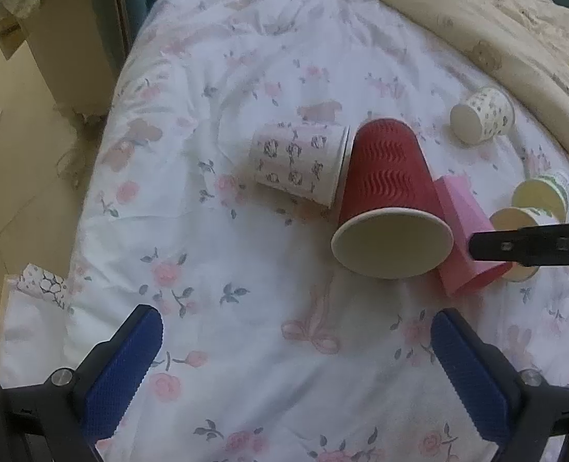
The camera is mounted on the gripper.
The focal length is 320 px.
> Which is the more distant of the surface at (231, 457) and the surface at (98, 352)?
surface at (231, 457)
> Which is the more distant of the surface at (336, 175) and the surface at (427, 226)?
surface at (336, 175)
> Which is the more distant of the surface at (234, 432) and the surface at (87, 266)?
surface at (87, 266)
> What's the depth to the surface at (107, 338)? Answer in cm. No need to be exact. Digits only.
19
